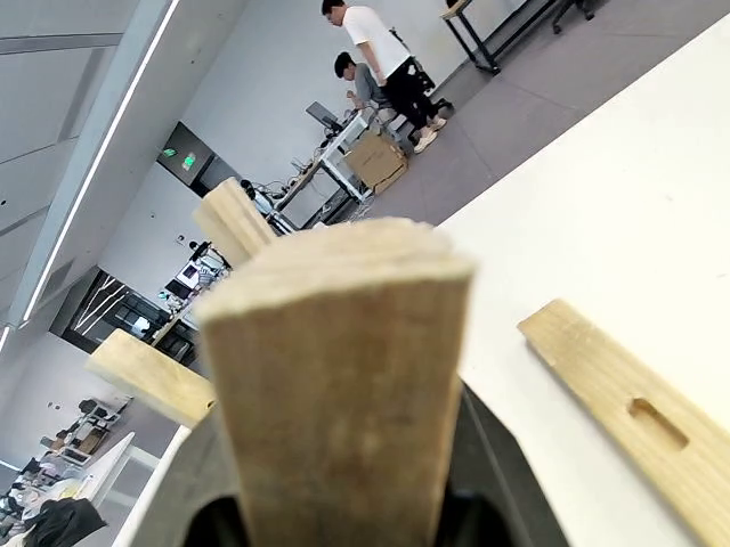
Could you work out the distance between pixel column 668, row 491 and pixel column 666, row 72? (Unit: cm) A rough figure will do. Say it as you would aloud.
forty centimetres

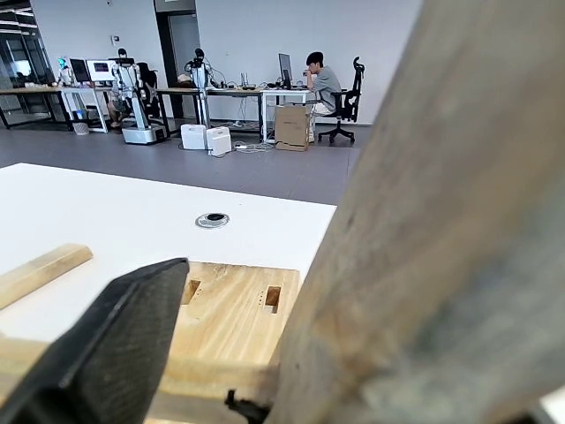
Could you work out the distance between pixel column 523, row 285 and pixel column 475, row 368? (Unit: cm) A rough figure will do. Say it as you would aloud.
two centimetres

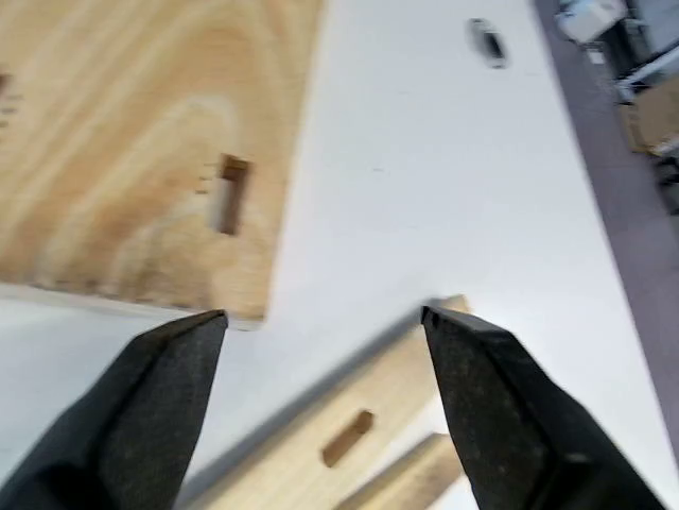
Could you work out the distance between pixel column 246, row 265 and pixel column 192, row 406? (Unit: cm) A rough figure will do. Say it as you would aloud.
six centimetres

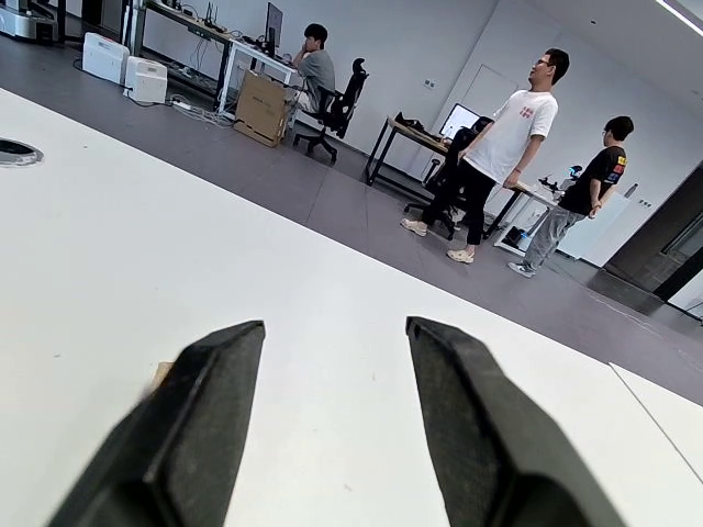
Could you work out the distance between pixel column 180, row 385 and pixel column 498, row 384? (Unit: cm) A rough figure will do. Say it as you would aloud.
six centimetres

